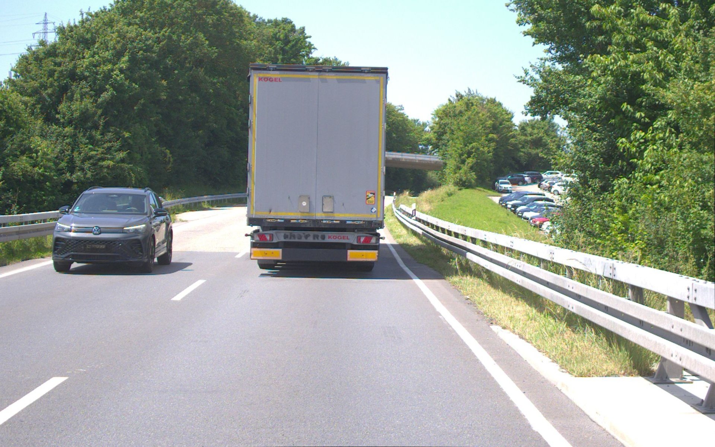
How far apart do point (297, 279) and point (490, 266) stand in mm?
3957

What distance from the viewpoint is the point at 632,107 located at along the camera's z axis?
2715 centimetres

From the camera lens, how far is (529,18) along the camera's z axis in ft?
107

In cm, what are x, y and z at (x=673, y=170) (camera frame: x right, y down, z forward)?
(628, -95, 2514)

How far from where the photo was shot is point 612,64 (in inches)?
1041

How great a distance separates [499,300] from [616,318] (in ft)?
21.8

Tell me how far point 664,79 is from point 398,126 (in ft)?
17.8

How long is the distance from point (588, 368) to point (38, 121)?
5926 centimetres

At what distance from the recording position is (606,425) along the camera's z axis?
847 centimetres

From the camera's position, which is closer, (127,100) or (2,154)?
(2,154)

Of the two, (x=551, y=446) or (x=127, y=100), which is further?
(x=127, y=100)

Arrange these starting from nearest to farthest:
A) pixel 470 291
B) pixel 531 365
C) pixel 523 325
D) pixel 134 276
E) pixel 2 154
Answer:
1. pixel 531 365
2. pixel 523 325
3. pixel 470 291
4. pixel 134 276
5. pixel 2 154

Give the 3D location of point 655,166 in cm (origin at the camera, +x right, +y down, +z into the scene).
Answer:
(609, -105, 2587)

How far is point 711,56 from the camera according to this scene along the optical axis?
941 inches

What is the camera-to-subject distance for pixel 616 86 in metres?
26.7

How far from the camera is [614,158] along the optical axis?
27.9m

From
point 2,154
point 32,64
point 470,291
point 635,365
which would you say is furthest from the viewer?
point 32,64

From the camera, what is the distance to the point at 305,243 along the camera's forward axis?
23.8 meters

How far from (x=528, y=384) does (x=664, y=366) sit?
1.10 meters

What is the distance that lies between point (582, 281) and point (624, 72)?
49.2 feet

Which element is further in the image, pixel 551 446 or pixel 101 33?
pixel 101 33

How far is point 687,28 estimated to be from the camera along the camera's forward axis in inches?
1005

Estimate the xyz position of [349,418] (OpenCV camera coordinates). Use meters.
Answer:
(-0.04, 1.33, 8.60)
